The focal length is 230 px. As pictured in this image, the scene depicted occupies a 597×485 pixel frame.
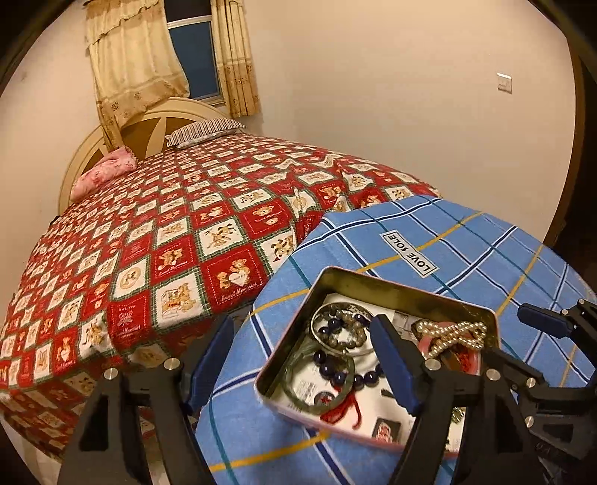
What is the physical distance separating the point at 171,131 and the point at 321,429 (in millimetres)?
2175

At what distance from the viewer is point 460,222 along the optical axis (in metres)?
0.350

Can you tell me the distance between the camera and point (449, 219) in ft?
1.177

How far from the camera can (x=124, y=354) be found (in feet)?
0.859

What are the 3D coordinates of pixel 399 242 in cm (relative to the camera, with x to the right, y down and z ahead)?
(15.0, -2.2, 32.6)

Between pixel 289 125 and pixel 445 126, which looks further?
pixel 289 125

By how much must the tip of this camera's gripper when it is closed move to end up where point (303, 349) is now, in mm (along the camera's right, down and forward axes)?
(3, 46, 59)

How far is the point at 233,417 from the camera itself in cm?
16.0

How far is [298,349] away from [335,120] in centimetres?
199.3

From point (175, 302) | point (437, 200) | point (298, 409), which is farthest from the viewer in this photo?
point (437, 200)

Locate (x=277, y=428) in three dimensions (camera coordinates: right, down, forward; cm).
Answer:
(-2.0, 14.3, 15.2)

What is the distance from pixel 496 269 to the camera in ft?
0.860

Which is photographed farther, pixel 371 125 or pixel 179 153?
pixel 371 125

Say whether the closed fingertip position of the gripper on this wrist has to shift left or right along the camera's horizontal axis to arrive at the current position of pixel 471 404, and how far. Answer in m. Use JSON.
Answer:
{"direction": "right", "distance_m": 0.063}

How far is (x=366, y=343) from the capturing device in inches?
8.33

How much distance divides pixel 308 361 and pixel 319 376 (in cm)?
1.8

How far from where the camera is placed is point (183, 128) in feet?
4.733

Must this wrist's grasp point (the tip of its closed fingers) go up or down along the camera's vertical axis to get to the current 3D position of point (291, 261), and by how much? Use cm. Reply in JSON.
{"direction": "up", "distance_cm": 2.9}

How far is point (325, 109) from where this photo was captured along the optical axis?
68.29 inches

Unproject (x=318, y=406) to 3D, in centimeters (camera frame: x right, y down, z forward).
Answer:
(1.3, 11.6, 15.2)

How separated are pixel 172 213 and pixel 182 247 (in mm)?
195

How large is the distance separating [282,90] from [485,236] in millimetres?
2386

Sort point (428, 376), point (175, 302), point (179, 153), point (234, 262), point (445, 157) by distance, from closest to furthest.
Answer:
point (428, 376) < point (175, 302) < point (234, 262) < point (445, 157) < point (179, 153)

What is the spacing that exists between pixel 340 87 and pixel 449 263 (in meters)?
1.813

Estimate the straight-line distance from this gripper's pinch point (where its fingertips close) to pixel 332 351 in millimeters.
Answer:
69

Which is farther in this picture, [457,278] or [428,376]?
[457,278]

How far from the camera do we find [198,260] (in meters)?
0.350
